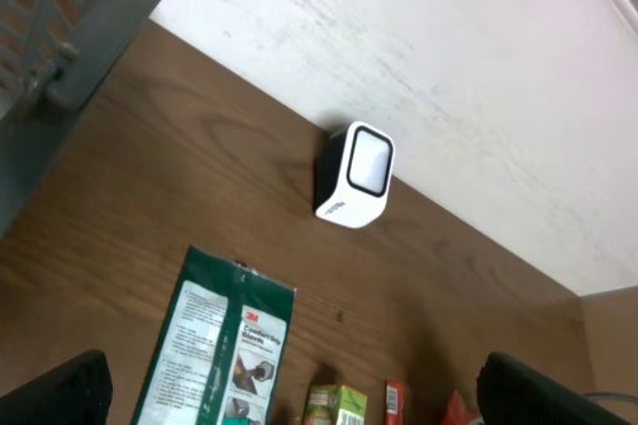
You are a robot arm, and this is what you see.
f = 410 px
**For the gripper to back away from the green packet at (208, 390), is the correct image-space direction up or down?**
Up

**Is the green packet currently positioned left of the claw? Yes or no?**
Yes

